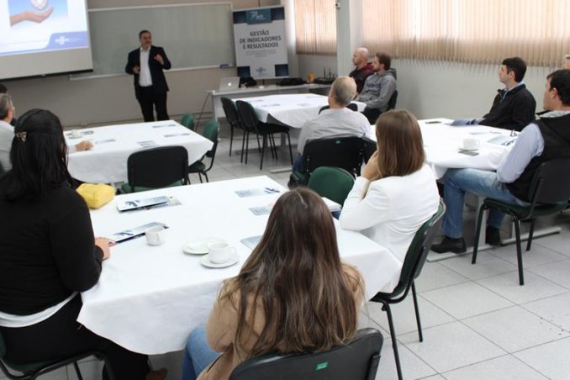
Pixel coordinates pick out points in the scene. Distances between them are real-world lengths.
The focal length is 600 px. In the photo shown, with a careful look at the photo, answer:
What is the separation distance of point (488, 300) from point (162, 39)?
802 cm

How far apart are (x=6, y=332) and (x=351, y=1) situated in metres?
7.49

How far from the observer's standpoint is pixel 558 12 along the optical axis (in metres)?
5.43

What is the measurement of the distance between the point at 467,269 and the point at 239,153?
14.5ft

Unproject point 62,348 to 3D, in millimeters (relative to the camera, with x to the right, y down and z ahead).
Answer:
(-811, 578, 2153)

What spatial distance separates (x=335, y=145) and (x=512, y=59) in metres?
1.54

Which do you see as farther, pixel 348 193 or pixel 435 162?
pixel 435 162

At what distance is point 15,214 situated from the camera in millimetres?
1950

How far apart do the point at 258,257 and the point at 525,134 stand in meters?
2.53

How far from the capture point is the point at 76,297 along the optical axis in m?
2.15

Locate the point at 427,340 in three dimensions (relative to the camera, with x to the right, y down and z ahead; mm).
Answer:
(713, 752, 3045)

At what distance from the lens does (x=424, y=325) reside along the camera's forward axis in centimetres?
319

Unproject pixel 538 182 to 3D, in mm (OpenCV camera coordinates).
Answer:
(1476, -47, 3563)

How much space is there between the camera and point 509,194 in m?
3.79

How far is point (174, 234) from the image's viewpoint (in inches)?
101

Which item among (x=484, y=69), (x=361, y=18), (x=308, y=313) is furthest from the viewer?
(x=361, y=18)

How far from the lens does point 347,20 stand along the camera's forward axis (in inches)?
341

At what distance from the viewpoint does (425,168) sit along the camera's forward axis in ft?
9.26

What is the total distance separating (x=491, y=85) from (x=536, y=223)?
7.19 ft

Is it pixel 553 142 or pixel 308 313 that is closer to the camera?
pixel 308 313

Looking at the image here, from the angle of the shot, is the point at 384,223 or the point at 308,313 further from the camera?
the point at 384,223

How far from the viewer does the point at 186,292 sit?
6.79 ft

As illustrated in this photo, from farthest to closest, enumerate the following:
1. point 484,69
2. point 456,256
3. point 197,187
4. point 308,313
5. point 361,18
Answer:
point 361,18, point 484,69, point 456,256, point 197,187, point 308,313
